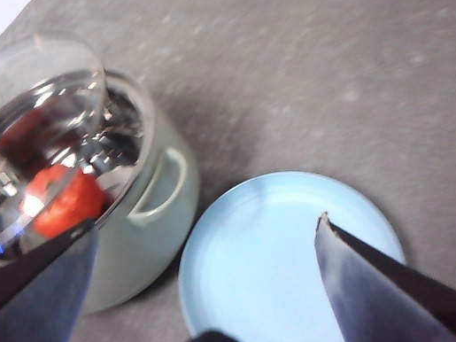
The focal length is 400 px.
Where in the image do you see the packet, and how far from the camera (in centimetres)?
No packet visible.
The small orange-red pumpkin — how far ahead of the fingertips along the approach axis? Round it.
Approximately 23 centimetres.
